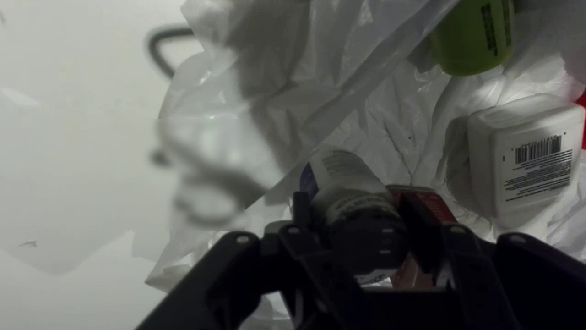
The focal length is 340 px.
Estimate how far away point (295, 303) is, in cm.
10.7
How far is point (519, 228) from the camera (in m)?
0.237
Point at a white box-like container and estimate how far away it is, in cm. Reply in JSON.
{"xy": [525, 132], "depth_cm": 19.9}
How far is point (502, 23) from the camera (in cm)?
16.2
